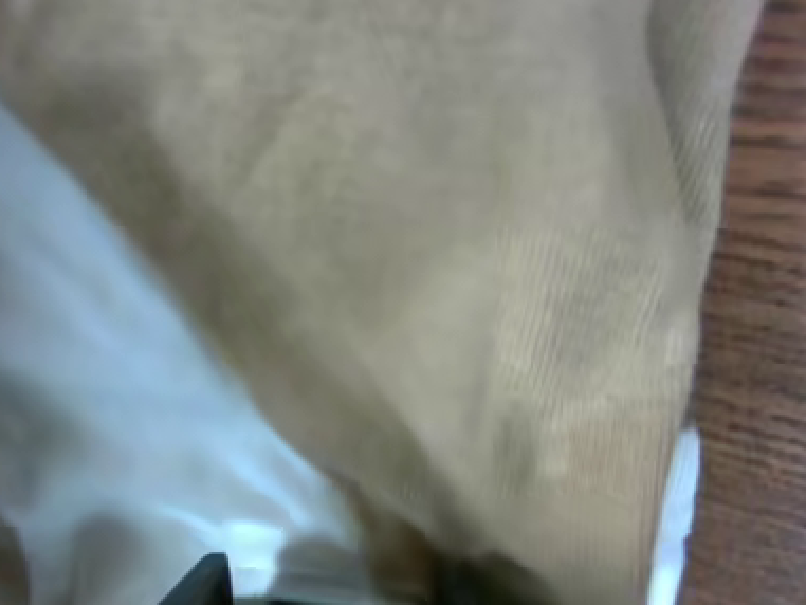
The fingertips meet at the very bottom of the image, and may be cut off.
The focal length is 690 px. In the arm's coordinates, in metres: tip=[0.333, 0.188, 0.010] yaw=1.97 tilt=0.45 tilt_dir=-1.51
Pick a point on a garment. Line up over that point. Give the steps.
Garment: pixel (299, 341)
Going straight down, the gripper lands at: (378, 548)
Gap right in the image ≈ -0.013 m
Gap up in the image ≈ 0.031 m
Image right, in the arm's axes = (cos(yaw), sin(yaw)) = (cos(1.97), sin(1.97)) = (-0.389, 0.921)
Image up, in the arm's axes = (-sin(yaw), cos(yaw)) = (-0.921, -0.389)
Move = gap right × image right + gap up × image up = -0.013 × (-0.389, 0.921) + 0.031 × (-0.921, -0.389) = (-0.023, -0.024) m
Goal = tip + move = (0.333, 0.188) + (-0.023, -0.024) = (0.310, 0.164) m
Length of the move = √((-0.023)² + (-0.024)²) = 0.033 m
Already lined up (within 0.02 m)? 0.033 ≥ 0.02, so no
